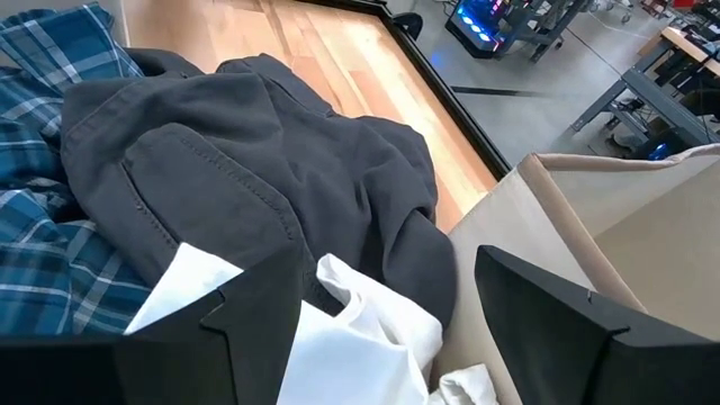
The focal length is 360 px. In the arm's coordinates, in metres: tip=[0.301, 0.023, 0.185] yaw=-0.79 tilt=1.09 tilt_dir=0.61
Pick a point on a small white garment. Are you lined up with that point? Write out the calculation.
Small white garment: pixel (363, 350)
Going straight down, the gripper lands at: (347, 325)
Offset right in the picture ≈ 0.009 m
Offset up in the picture ≈ -0.006 m
Picture right, in the arm's axes = (cos(yaw), sin(yaw)) = (cos(-0.79), sin(-0.79)) = (0.704, -0.710)
Picture up, in the arm's axes = (-sin(yaw), cos(yaw)) = (0.710, 0.704)
Move = offset right × picture right + offset up × picture up = 0.009 × (0.704, -0.710) + (-0.006) × (0.710, 0.704) = (0.002, -0.011) m
Target = tip + move = (0.301, 0.023) + (0.002, -0.011) = (0.303, 0.012) m
Distance to move = √(0.002² + (-0.011)²) = 0.011 m
Lined up (within 0.02 m)? 0.011 < 0.02, so yes
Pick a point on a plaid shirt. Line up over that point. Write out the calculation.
Plaid shirt: pixel (73, 291)
Going straight down, the gripper lands at: (347, 325)
Offset right in the picture ≈ -0.110 m
Offset up in the picture ≈ 0.012 m
Picture right, in the arm's axes = (cos(yaw), sin(yaw)) = (cos(-0.79), sin(-0.79)) = (0.704, -0.710)
Picture up, in the arm's axes = (-sin(yaw), cos(yaw)) = (0.710, 0.704)
Move = offset right × picture right + offset up × picture up = -0.110 × (0.704, -0.710) + 0.012 × (0.710, 0.704) = (-0.069, 0.087) m
Target = tip + move = (0.301, 0.023) + (-0.069, 0.087) = (0.232, 0.110) m
Distance to move = √((-0.069)² + 0.087²) = 0.111 m
Lined up before moving (within 0.02 m)? 0.111 ≥ 0.02, so no
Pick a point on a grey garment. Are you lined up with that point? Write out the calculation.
Grey garment: pixel (216, 162)
Going straight down, the gripper lands at: (347, 325)
Offset right in the picture ≈ -0.070 m
Offset up in the picture ≈ 0.080 m
Picture right, in the arm's axes = (cos(yaw), sin(yaw)) = (cos(-0.79), sin(-0.79)) = (0.704, -0.710)
Picture up, in the arm's axes = (-sin(yaw), cos(yaw)) = (0.710, 0.704)
Move = offset right × picture right + offset up × picture up = -0.070 × (0.704, -0.710) + 0.080 × (0.710, 0.704) = (0.008, 0.106) m
Target = tip + move = (0.301, 0.023) + (0.008, 0.106) = (0.309, 0.129) m
Distance to move = √(0.008² + 0.106²) = 0.106 m
Lined up (within 0.02 m)? 0.106 ≥ 0.02, so no
